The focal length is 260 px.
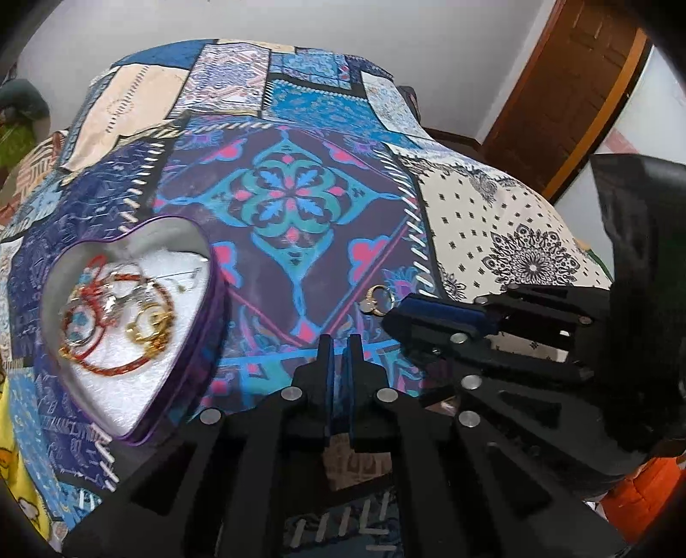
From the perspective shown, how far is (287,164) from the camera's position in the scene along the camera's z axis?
17.0cm

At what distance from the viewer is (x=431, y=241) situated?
0.191 m

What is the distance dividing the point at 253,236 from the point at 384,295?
8.5cm

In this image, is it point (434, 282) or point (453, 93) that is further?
point (453, 93)

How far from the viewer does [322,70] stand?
1.523ft

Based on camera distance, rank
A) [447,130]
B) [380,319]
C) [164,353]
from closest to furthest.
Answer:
[164,353] → [380,319] → [447,130]

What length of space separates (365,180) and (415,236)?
0.179ft

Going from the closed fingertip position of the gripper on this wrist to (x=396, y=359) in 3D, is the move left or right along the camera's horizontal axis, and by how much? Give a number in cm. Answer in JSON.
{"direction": "right", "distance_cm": 2.8}

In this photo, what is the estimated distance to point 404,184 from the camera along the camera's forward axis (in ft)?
0.643

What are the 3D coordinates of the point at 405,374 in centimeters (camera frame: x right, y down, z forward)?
(3.3, 5.2, 13.1)

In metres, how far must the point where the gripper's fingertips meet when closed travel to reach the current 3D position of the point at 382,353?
0.023

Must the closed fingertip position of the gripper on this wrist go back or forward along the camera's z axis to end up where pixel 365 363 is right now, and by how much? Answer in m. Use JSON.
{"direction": "back", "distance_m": 0.033}

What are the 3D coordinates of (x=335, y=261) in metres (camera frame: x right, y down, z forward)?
(-0.005, -0.009, 0.154)

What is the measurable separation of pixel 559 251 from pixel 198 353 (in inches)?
11.31

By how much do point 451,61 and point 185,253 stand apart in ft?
6.060

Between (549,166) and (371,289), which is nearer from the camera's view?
(371,289)

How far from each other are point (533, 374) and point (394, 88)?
0.699 metres

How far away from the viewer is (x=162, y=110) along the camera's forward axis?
0.298 meters

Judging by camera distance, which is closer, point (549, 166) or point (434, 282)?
point (434, 282)

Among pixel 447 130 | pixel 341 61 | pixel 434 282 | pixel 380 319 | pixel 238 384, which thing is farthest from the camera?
pixel 447 130

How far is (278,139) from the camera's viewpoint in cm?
18.3

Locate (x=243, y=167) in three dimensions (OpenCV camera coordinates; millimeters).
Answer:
(-69, -75, 161)

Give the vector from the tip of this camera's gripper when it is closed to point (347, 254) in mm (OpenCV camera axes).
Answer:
(2, -48, 28)

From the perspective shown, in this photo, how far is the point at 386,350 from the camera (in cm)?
13.8

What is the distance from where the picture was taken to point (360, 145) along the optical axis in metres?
0.219

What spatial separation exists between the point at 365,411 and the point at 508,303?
9.9 centimetres

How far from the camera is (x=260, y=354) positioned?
11.3cm
